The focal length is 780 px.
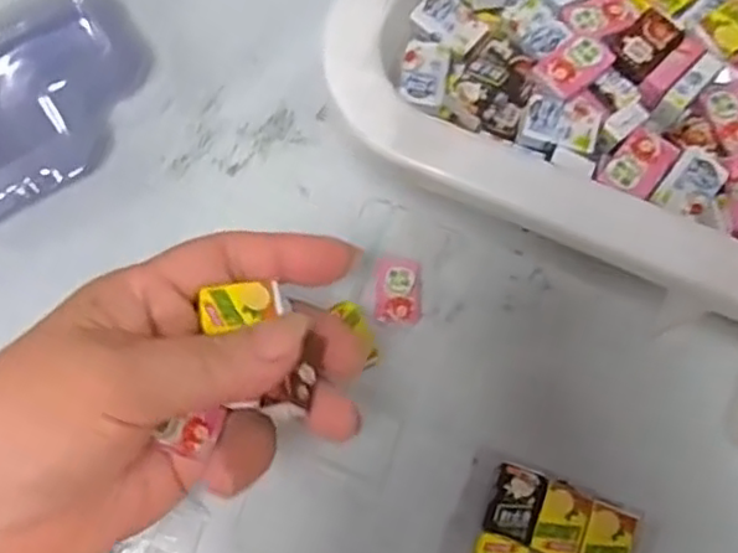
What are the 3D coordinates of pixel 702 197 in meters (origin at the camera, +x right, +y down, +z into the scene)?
(0.111, -0.026, 0.266)

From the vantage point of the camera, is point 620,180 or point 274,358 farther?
point 620,180

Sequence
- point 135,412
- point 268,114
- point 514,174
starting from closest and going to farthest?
point 135,412
point 514,174
point 268,114

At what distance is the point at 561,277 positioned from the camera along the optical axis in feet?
1.03

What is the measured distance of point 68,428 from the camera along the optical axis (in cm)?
19.9

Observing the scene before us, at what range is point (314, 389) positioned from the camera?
232 millimetres

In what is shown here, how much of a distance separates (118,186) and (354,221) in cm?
9.9

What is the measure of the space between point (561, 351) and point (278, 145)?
14.2cm

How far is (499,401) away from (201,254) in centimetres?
13.0

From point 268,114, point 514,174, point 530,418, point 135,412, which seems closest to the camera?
point 135,412

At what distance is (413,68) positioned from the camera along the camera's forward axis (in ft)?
0.92

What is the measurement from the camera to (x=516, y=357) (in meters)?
0.31

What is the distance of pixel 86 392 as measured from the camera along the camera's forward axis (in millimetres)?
201

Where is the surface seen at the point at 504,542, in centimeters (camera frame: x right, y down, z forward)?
(4.7, 9.4, 27.7)

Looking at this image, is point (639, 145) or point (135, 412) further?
point (639, 145)

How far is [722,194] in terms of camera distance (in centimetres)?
27.0

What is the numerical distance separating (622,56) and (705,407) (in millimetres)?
134

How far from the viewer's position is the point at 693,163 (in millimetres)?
267

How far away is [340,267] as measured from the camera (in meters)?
0.25

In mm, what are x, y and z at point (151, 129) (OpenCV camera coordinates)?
(-92, -62, 324)

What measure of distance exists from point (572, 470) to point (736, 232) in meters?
0.10

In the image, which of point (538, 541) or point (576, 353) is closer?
point (538, 541)

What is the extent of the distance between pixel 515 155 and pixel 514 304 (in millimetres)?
75
